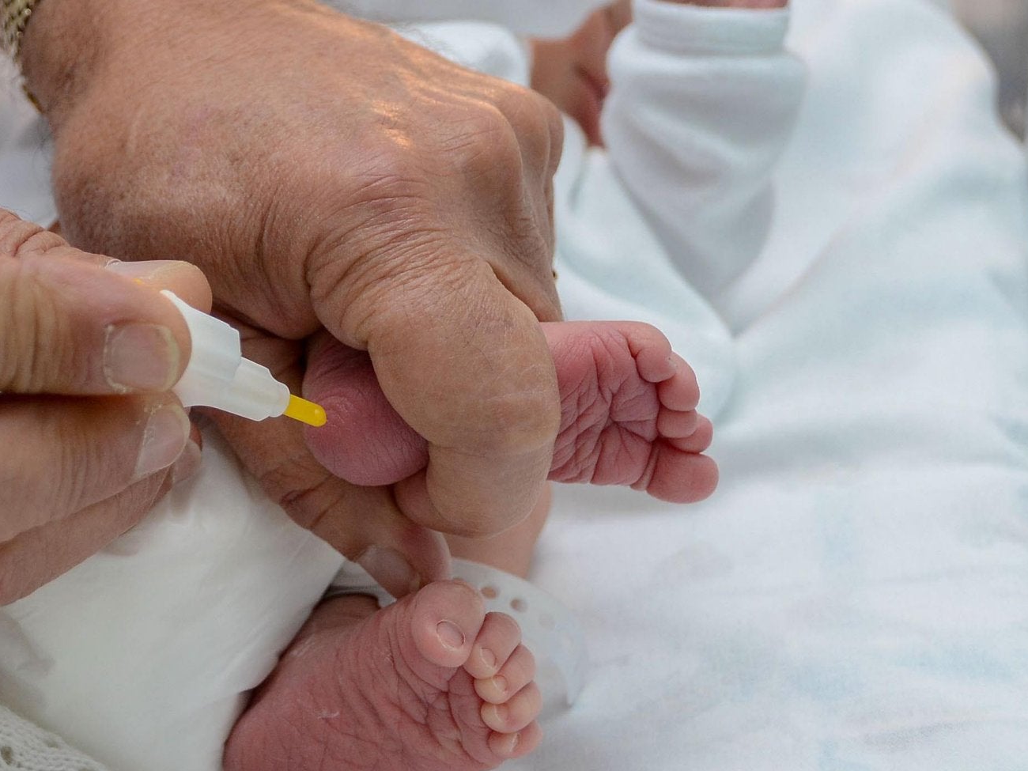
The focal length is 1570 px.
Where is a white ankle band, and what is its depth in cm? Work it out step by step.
Pixel: (519, 605)
Endpoints: (348, 562), (584, 653)
Apparent size = sqrt((584 - 348)^2 + (653 - 562)^2) = 253 px
True size: about 4.8 cm
Distance from the camera = focal length * true size / apparent size = 1570 * 4.8 / 253 = 29.8 cm
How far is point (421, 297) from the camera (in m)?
0.242
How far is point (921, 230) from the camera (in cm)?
37.4
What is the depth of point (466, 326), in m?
0.241
